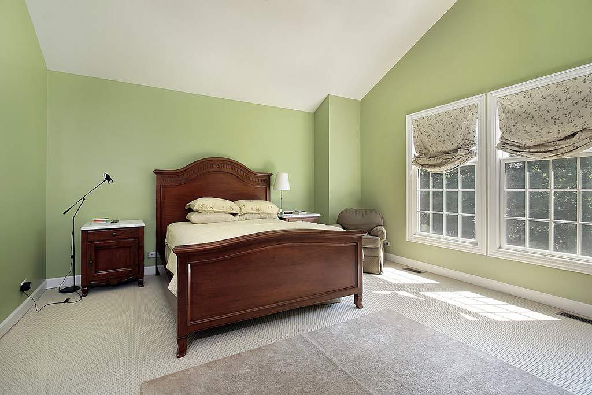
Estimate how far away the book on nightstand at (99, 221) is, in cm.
336.3
